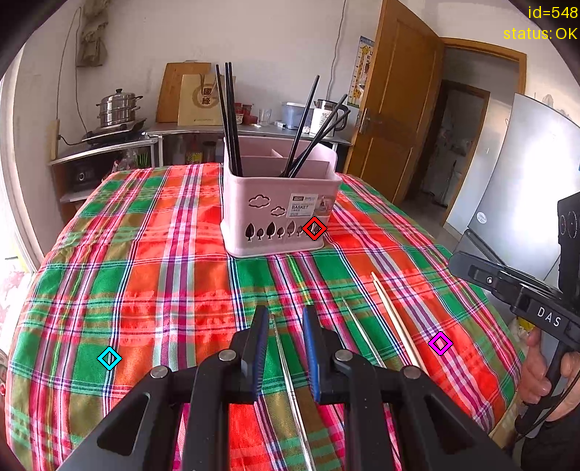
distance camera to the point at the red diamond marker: 0.317 meters
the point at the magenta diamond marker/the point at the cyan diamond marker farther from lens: the point at the magenta diamond marker
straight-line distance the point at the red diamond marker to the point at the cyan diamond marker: 0.298 meters
